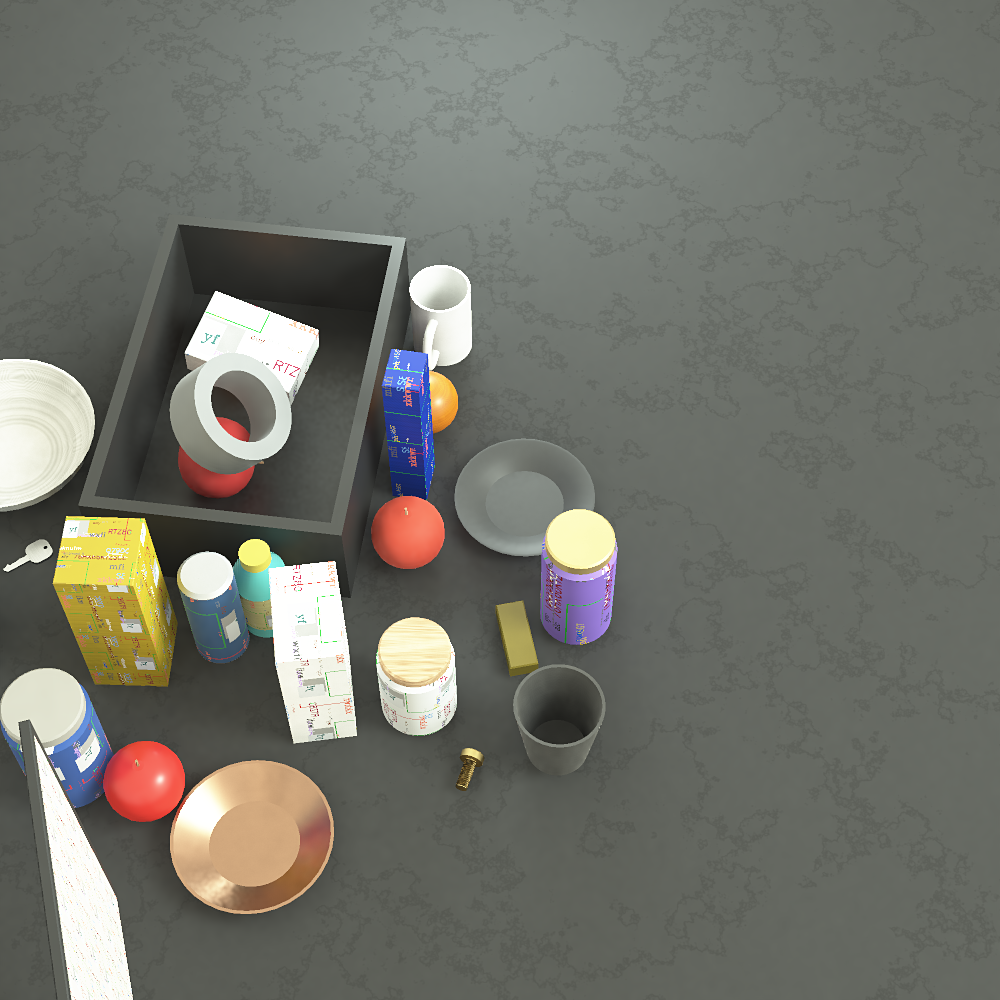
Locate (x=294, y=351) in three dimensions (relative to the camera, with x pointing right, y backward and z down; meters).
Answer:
(-0.214, -1.887, -0.155)

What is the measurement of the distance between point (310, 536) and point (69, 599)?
0.239 meters

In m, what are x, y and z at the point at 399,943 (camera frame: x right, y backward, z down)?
(-0.091, -1.641, 0.402)

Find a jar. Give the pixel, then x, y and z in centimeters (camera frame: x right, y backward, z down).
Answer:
(59,729), at (-39.0, -160.1, 20.3)

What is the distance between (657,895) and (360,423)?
0.544 metres

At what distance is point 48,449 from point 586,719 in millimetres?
657

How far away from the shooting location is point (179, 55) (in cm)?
226.8

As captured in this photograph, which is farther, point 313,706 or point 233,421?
point 233,421

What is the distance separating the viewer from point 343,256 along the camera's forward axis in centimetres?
196.3

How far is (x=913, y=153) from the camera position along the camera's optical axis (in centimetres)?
217.0

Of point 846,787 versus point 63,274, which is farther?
point 63,274

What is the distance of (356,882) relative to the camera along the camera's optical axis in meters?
1.673

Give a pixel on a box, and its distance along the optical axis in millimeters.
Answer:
(254,340), 1887 millimeters

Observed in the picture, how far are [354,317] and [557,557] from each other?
483mm

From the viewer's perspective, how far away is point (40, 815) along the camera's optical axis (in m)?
1.215

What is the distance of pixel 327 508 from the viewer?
74.56 inches

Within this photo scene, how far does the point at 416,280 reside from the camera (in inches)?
76.76

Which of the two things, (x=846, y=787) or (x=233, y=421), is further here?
(x=233, y=421)

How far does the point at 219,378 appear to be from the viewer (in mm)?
1828
